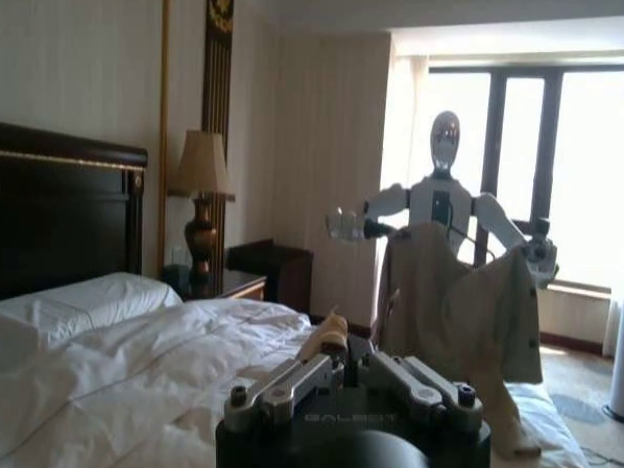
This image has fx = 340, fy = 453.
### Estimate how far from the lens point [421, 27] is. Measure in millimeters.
Roughly 3083 mm.

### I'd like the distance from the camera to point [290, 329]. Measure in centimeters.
Roughly 150.7 cm.

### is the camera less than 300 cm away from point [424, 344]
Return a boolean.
True

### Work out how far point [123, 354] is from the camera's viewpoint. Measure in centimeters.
Roughly 104.5 cm.

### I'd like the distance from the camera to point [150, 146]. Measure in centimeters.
Roughly 214.2 cm.

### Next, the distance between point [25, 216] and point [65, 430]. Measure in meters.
Roughly 1.090 m.

